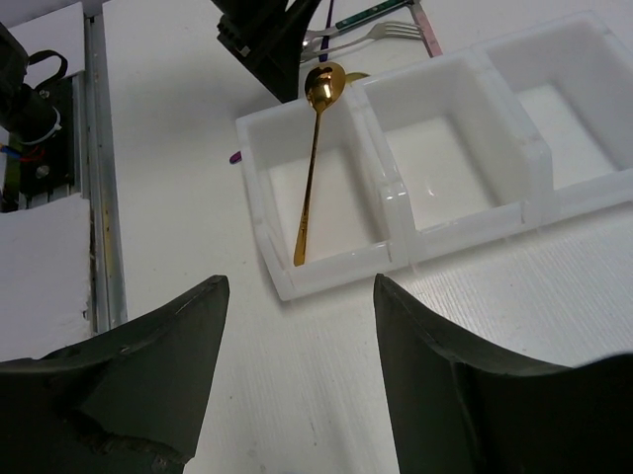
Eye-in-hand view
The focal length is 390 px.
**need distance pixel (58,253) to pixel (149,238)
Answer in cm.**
11.2 centimetres.

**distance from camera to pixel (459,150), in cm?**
41.8 centimetres.

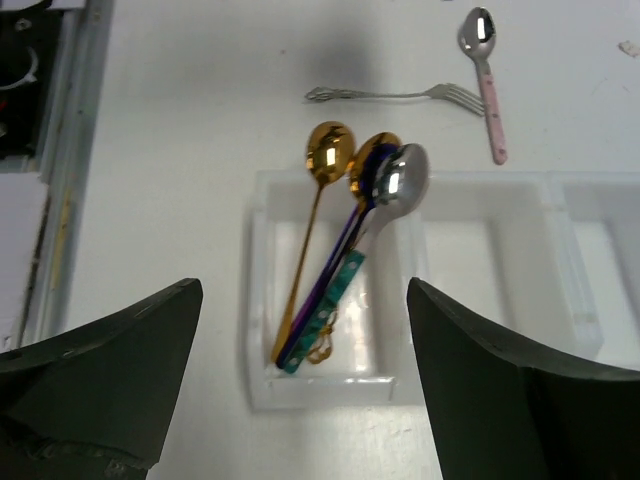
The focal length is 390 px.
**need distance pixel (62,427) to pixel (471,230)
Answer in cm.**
37.7 centimetres.

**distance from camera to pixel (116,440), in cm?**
8.8 centimetres.

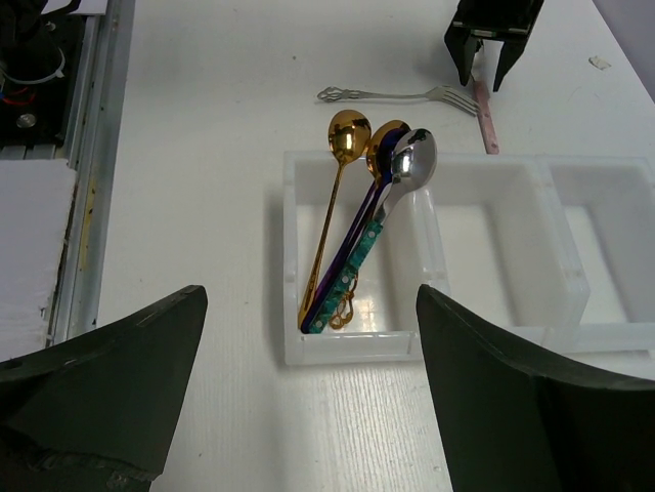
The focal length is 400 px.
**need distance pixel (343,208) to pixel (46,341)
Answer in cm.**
30.1 centimetres.

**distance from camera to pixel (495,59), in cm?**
55.6 centimetres.

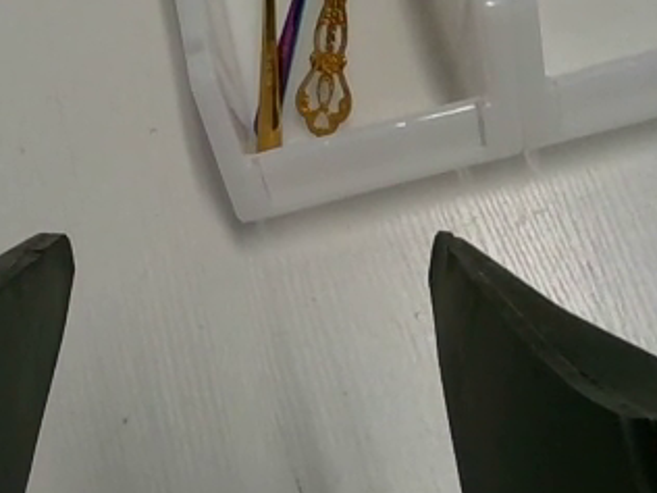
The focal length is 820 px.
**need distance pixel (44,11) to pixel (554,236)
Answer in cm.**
27.1 centimetres.

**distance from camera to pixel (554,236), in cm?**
35.2 centimetres.

